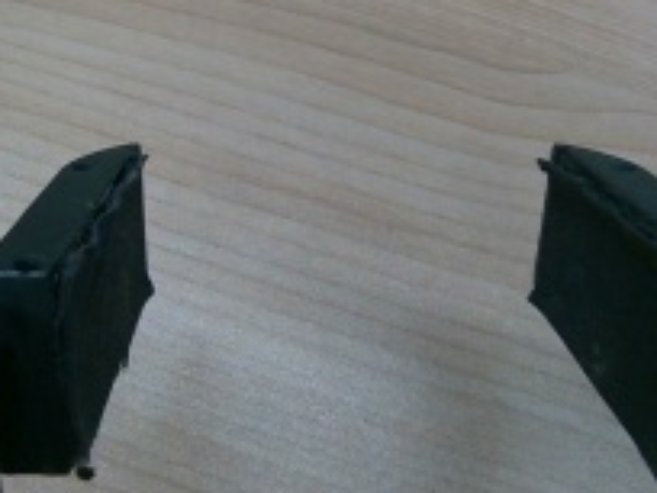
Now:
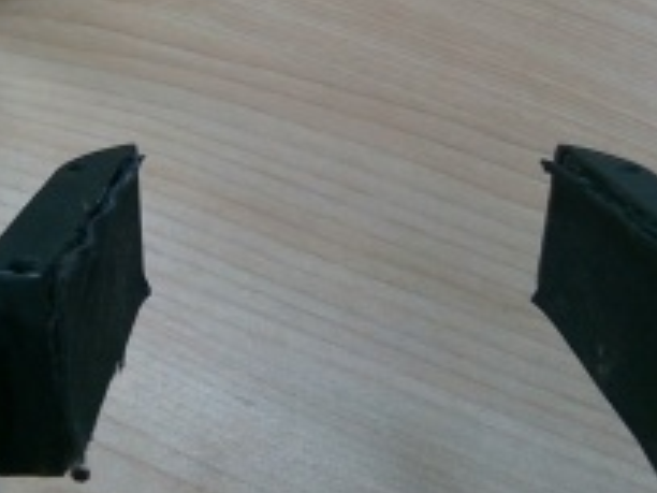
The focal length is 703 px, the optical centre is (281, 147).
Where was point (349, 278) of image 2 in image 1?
[209, 204]
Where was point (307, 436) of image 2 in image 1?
[151, 387]
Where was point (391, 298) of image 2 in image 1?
[257, 223]
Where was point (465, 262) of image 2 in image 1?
[345, 177]
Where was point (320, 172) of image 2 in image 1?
[181, 87]
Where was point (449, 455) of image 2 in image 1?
[317, 398]
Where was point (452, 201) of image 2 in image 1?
[333, 110]
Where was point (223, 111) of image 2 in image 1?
[73, 26]
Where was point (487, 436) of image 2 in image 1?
[363, 373]
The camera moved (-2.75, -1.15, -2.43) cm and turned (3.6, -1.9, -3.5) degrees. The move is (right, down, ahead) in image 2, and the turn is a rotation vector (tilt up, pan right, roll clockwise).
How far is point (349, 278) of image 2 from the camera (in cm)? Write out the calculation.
In image 1: (209, 204)
Lens distortion: small
Without the rotation = (209, 204) rotated by (-3.6, 1.9, 3.5) degrees = (227, 245)
Disparity in x = 227 − 349 = -122 px
Pixels from centre = 227 − 281 = -54 px
Depth = (focal length × move right − pixels from centre × move ahead) ÷ disparity = (703 × (-2.75) − (-54) × (-2.43)) ÷ (-122) = (-1933.25 − 131.22) ÷ (-122) = -2064.47 ÷ (-122) = 16.9 cm
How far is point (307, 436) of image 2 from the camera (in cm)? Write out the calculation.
In image 1: (151, 387)
Lens distortion: small
Without the rotation = (151, 387) rotated by (-3.6, 1.9, 3.5) degrees = (156, 428)
Disparity in x = 156 − 307 = -151 px
Pixels from centre = 156 − 281 = -125 px
Depth = (focal length × move right − pixels from centre × move ahead) ÷ disparity = (703 × (-2.75) − (-125) × (-2.43)) ÷ (-151) = (-1933.25 − 303.75) ÷ (-151) = -2237 ÷ (-151) = 14.8 cm
